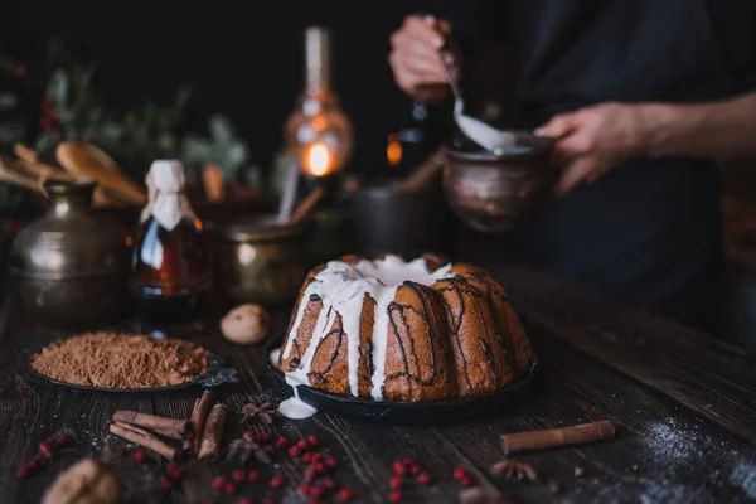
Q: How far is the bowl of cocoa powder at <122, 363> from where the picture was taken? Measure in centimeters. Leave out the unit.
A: 117.3
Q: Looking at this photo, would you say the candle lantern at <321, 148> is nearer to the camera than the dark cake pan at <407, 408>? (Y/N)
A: N
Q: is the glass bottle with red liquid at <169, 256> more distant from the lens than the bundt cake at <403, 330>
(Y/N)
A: Y
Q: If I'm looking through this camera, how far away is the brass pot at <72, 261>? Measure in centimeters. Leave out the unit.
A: 130.7
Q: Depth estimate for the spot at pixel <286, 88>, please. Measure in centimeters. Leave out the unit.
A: 203.0
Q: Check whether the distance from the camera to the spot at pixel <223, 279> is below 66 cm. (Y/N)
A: N
